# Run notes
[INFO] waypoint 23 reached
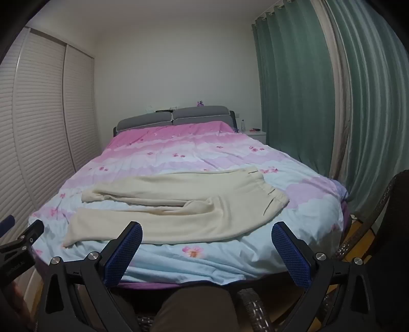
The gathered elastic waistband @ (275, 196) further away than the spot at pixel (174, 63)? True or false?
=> False.
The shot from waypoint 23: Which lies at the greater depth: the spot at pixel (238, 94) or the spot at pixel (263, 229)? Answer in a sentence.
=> I'd go with the spot at pixel (238, 94).
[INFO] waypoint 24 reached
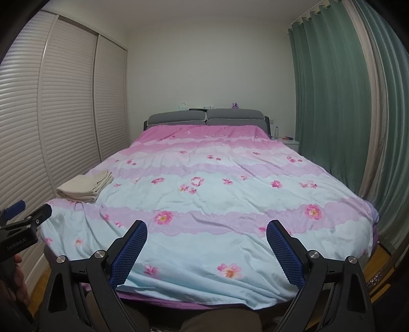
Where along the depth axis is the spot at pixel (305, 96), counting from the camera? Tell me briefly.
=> Close to 5.9 feet.
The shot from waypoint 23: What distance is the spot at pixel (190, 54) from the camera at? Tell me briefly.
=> Approximately 6.9 feet.
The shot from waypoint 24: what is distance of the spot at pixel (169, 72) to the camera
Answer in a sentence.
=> I'd say 7.1 feet.
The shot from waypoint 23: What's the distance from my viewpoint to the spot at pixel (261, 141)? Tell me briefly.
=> Around 8.4 feet.
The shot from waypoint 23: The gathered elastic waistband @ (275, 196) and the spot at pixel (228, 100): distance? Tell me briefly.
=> About 7.6 feet.
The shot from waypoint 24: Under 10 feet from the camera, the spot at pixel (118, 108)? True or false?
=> True.
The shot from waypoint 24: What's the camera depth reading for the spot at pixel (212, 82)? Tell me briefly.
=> About 7.4 feet.
